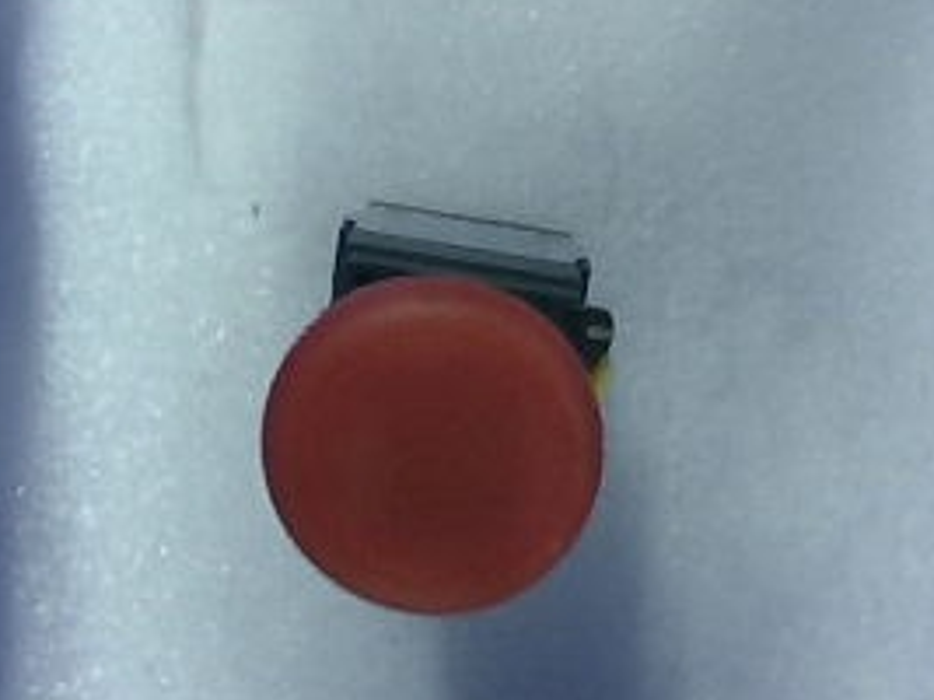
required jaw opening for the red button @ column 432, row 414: 3.7cm
